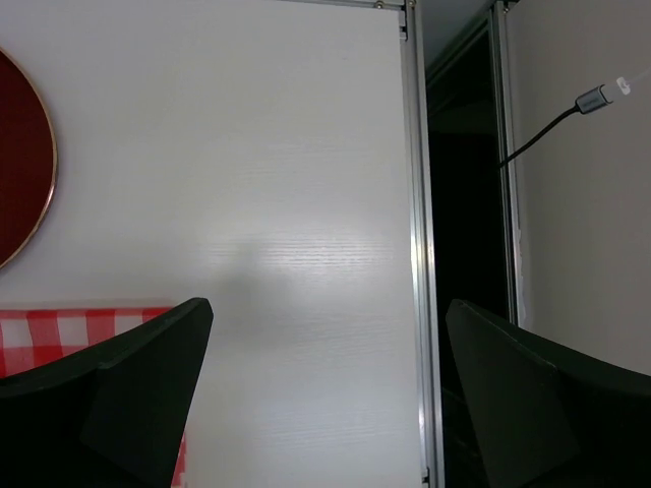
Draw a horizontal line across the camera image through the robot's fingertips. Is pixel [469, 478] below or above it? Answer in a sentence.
In the camera image, pixel [469, 478] is below the robot's fingertips.

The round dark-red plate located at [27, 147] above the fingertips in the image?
Yes.

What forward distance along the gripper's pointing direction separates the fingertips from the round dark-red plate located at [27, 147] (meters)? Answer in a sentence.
The remaining forward travel before the fingers are even with the round dark-red plate located at [27, 147] is 0.266m.

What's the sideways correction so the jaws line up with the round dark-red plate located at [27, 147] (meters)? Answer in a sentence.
The sideways correction needed to align the end effector with the round dark-red plate located at [27, 147] is 0.307m left.

